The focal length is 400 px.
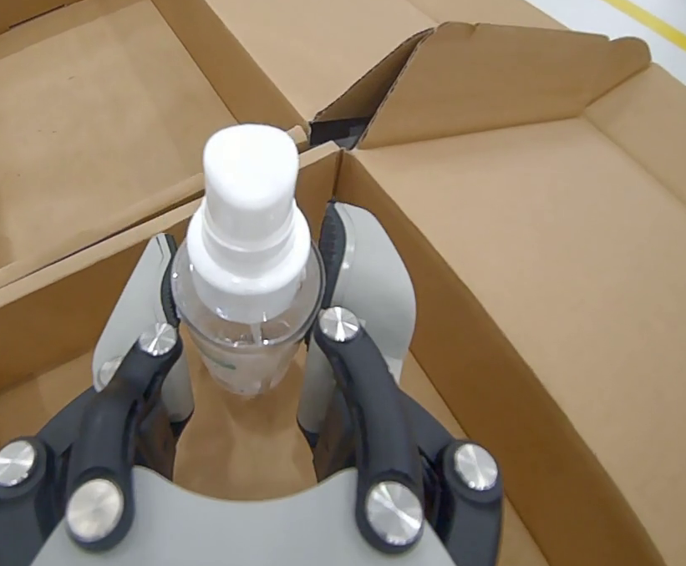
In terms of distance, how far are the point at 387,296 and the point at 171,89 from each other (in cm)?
26.2

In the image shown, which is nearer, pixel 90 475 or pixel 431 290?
pixel 90 475

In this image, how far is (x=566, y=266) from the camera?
182 mm

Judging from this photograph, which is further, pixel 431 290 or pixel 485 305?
pixel 431 290

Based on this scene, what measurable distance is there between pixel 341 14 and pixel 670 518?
1.011 ft

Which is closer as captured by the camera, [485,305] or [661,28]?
[485,305]

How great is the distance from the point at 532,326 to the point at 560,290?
27 mm

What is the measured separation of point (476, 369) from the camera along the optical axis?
0.566 ft

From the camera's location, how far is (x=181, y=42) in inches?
11.37

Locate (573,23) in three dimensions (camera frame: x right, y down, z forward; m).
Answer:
(0.764, -0.848, 1.321)

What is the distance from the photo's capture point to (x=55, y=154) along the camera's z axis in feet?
0.79

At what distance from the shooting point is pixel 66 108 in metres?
0.26

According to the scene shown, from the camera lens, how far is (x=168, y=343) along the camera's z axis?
0.273 ft

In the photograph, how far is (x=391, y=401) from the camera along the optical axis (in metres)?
0.08

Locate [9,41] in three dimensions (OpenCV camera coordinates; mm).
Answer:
(-298, -217, 282)

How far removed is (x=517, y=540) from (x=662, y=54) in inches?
65.98

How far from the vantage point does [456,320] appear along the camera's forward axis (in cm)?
16.9

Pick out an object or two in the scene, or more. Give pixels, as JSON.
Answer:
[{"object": "white pump cap", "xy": [246, 246]}]
